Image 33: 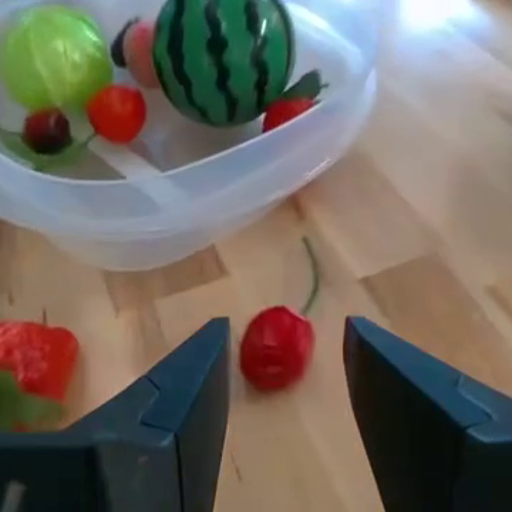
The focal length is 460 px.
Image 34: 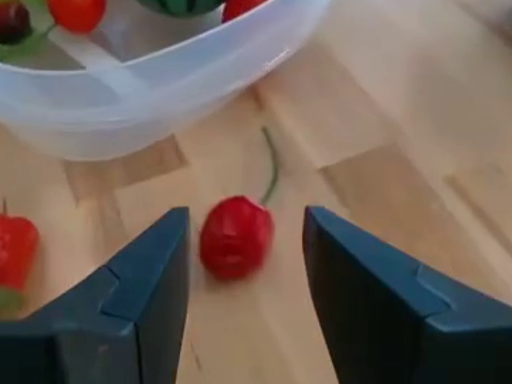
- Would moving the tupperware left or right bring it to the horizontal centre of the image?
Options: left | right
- right
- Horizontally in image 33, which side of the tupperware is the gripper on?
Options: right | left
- right
